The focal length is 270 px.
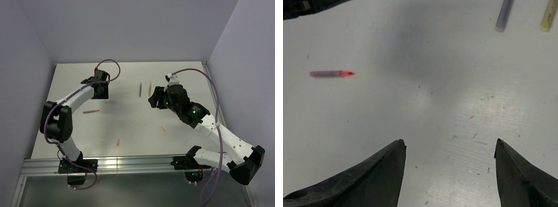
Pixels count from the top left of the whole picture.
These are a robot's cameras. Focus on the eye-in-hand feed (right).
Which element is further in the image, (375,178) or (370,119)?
(370,119)

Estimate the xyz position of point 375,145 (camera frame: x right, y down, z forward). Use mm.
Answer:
(-75, 72, 467)

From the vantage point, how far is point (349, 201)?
80 millimetres

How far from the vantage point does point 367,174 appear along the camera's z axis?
98mm

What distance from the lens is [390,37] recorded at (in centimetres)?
49.1

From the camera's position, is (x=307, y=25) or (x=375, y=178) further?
(x=307, y=25)

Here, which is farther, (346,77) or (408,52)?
(346,77)

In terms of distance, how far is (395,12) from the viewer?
49.5 centimetres

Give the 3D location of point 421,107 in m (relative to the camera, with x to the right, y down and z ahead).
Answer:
(0.002, 0.007, 0.435)

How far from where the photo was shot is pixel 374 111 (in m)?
0.480

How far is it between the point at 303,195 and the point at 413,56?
395 mm

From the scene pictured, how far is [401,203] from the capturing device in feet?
1.387

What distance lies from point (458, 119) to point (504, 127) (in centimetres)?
7.0

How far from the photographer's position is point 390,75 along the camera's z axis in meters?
0.477

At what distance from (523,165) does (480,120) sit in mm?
284

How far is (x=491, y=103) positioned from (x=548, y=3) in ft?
0.526

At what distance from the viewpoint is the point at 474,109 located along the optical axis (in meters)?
0.390
